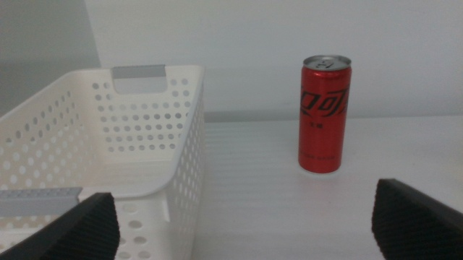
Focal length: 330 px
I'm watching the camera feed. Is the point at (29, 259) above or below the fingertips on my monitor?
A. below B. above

A

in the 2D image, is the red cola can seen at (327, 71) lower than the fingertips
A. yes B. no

B

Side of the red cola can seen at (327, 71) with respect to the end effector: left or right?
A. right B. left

A

